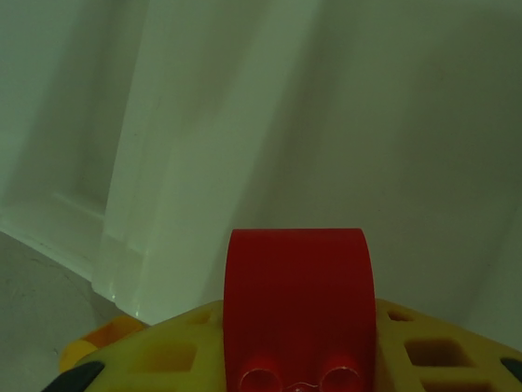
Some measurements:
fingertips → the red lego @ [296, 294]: 2.3 centimetres.
